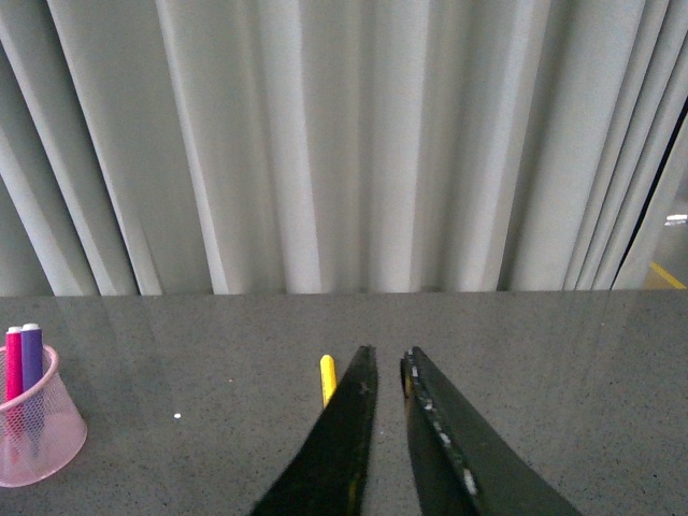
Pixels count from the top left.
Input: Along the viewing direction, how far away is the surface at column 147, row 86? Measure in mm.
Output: 547 mm
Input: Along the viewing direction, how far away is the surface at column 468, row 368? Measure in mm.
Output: 511 mm
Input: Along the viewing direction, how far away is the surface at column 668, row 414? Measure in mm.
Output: 443 mm
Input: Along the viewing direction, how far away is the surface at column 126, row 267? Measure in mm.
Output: 660 mm
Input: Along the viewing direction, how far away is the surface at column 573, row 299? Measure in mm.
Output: 633 mm
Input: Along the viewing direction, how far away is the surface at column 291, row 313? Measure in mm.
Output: 621 mm
